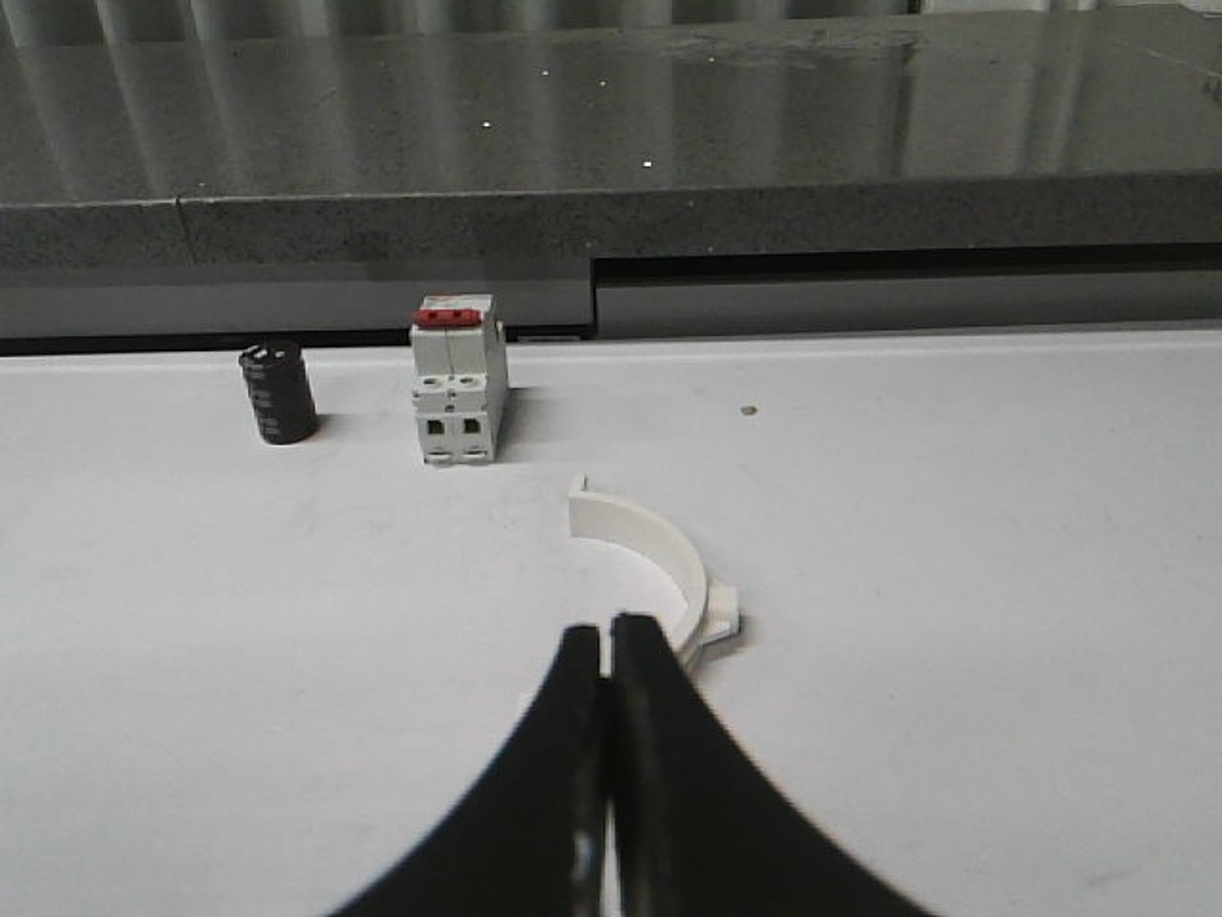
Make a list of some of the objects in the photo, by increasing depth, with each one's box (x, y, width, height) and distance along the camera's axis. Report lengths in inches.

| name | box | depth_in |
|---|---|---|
| white curved plastic part | [569, 476, 172, 193] | 13.4 |
| black cylinder | [239, 340, 80, 105] | 18.6 |

